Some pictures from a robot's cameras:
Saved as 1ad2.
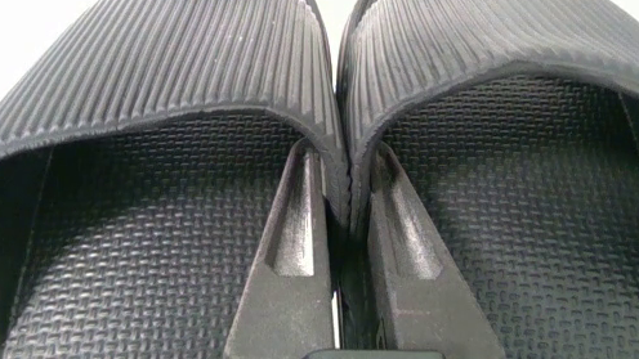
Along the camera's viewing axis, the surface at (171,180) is 11.4 cm out.
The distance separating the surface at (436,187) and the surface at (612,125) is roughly 5.0 cm.
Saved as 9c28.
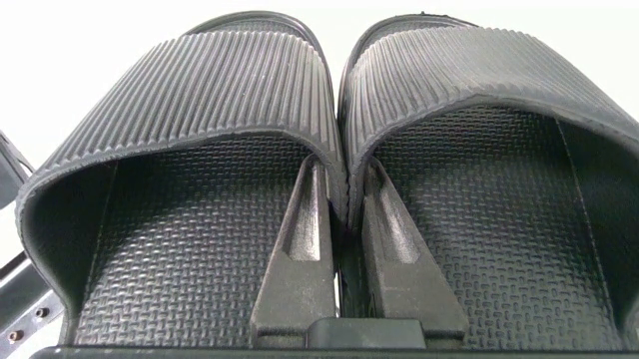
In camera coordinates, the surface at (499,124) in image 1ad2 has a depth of 12.5 cm.
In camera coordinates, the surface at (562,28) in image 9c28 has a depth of 40.1 cm.
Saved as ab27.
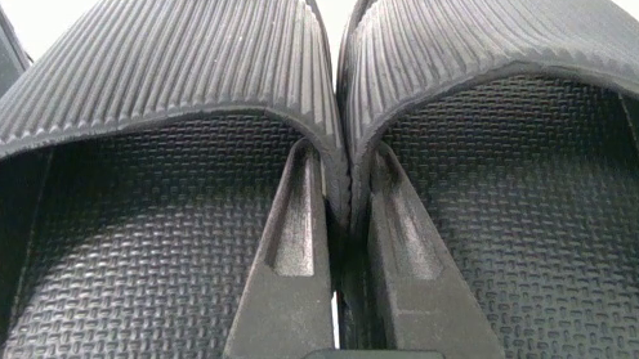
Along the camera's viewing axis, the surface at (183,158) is 12.1 cm out.
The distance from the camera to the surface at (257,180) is 11.7 cm.
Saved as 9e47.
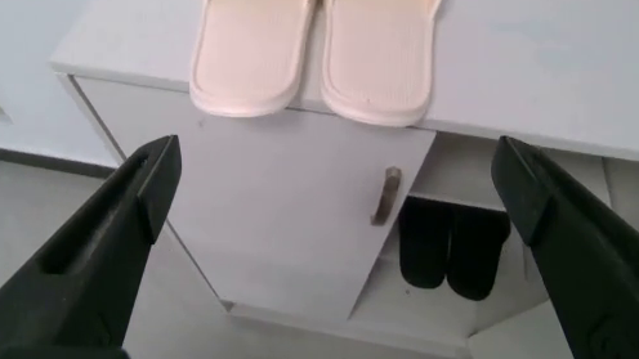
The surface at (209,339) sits 92.4 cm from the camera.
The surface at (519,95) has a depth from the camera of 31.7 cm.
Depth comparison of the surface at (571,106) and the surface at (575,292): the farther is the surface at (571,106).
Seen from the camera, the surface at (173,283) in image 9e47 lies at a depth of 97.0 cm.
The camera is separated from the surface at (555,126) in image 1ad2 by 12.3 cm.
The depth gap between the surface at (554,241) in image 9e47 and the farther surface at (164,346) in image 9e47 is 82.2 cm.
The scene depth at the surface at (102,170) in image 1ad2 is 11.3 cm.
